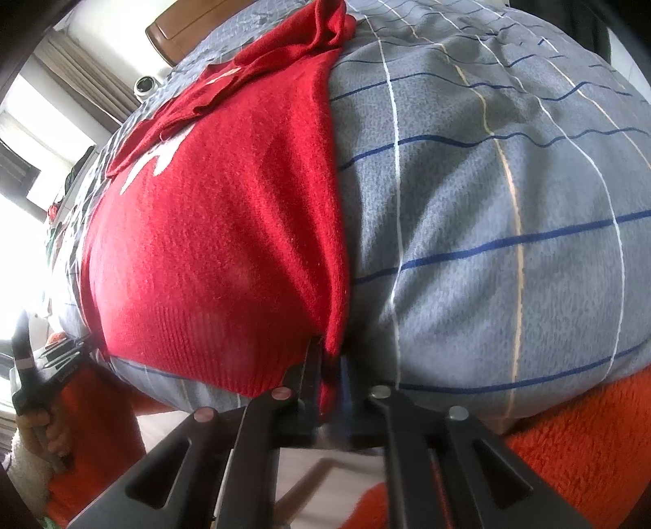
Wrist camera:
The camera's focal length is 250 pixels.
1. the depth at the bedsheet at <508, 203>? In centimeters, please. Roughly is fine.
Approx. 7 cm.
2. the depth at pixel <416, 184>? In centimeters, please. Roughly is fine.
Approx. 8 cm.
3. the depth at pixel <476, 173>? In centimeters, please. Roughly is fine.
Approx. 7 cm.
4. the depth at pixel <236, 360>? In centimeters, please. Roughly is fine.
Approx. 11 cm.
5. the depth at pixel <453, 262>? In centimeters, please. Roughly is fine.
Approx. 7 cm.
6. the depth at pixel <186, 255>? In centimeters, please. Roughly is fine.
Approx. 12 cm.
